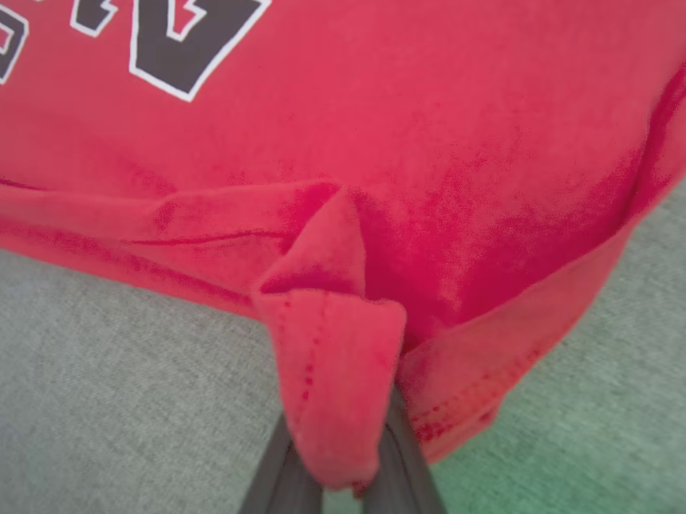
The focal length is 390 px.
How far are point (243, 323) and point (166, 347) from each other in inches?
1.03

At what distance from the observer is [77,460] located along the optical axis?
114 mm

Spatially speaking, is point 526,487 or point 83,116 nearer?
point 526,487

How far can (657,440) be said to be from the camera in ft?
0.292

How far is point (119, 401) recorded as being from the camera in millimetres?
115

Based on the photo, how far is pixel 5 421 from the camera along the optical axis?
12.1cm

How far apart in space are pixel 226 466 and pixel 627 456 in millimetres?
100

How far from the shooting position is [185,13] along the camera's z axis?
0.419ft

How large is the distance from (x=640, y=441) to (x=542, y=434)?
0.021 m

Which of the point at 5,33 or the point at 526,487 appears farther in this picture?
the point at 5,33

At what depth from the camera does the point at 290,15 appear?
0.122 m

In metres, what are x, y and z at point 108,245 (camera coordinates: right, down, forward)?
(-0.070, -0.004, 0.116)

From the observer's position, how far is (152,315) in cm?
11.9

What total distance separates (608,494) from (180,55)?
0.554 ft

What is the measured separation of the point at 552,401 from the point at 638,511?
0.030 m

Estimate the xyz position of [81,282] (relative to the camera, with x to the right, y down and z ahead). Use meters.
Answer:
(-0.085, 0.008, 0.125)

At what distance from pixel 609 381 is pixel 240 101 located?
0.125 metres

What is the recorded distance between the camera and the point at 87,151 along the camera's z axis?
0.124 m

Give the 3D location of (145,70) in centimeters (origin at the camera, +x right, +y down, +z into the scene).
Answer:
(-6.4, -6.1, 12.7)

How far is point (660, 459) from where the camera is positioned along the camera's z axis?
88mm
